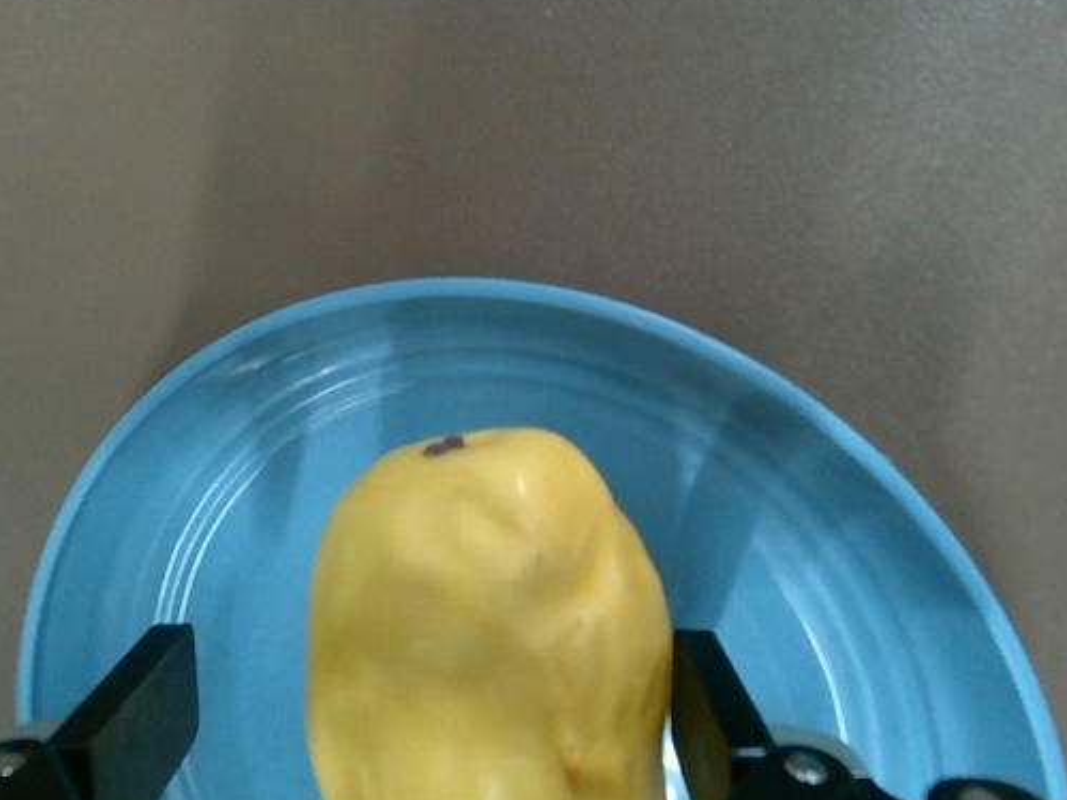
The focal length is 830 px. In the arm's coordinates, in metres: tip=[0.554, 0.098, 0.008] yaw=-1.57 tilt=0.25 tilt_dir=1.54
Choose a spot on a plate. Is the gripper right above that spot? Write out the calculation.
Plate: at (860, 623)
Going straight down, the gripper lands at: (442, 649)
Offset right in the picture ≈ 0.077 m
Offset up in the picture ≈ 0.013 m
Picture right, in the arm's axes = (cos(yaw), sin(yaw)) = (cos(-1.57), sin(-1.57)) = (0.001, -1.000)
Picture up, in the arm's axes = (-sin(yaw), cos(yaw)) = (1.000, 0.001)
Move = offset right · picture right + offset up · picture up = 0.077 · (0.001, -1.000) + 0.013 · (1.000, 0.001) = (0.013, -0.077) m
Goal = tip + move = (0.554, 0.098) + (0.013, -0.077) = (0.567, 0.021) m
Distance to move = √(0.013² + (-0.077)²) = 0.078 m
Lined up (within 0.02 m)? 0.078 ≥ 0.02, so no
